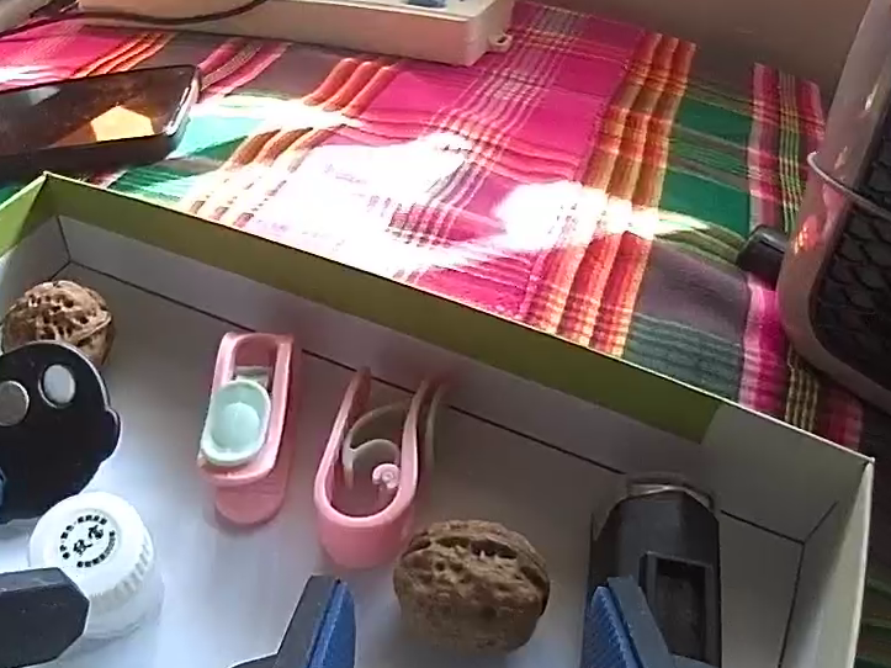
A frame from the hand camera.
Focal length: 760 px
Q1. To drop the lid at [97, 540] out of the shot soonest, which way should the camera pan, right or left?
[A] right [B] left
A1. [A] right

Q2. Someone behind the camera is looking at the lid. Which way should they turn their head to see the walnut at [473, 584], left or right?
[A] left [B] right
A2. [B] right

